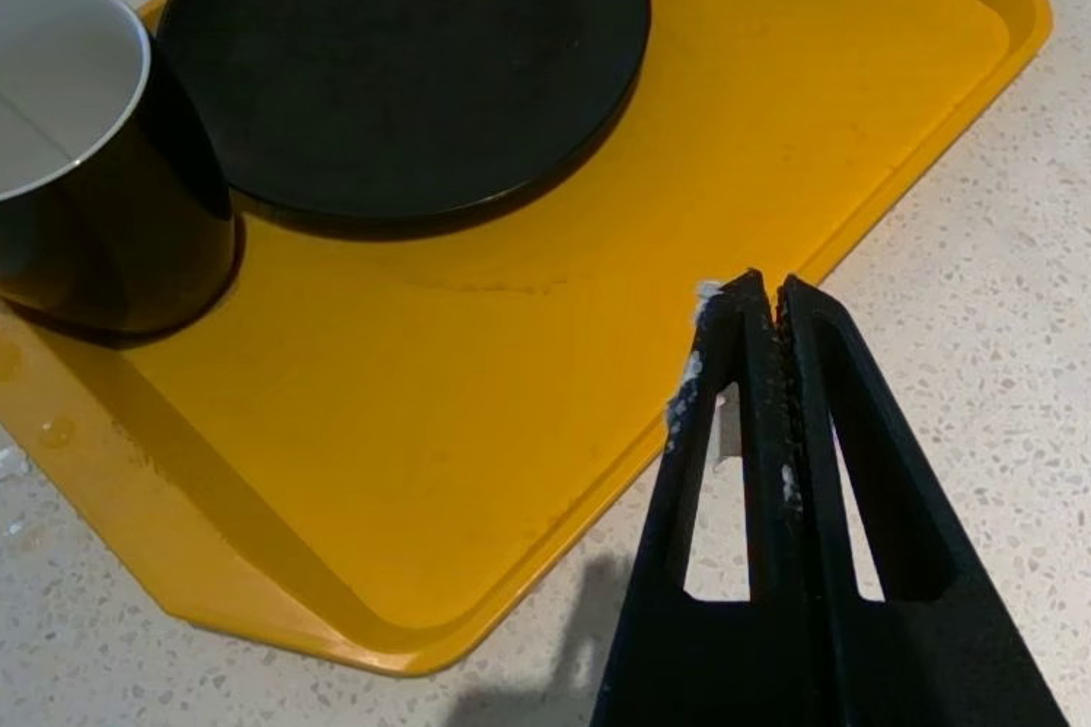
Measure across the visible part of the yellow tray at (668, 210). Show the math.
Real size ≈ 41.2 cm
Edges: (82, 515), (1047, 13)
Size in pixels = √((1047 − 82)² + (515 − 13)²) = 1088 px
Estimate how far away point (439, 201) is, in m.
0.357
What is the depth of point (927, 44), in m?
0.417
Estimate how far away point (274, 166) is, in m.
0.364
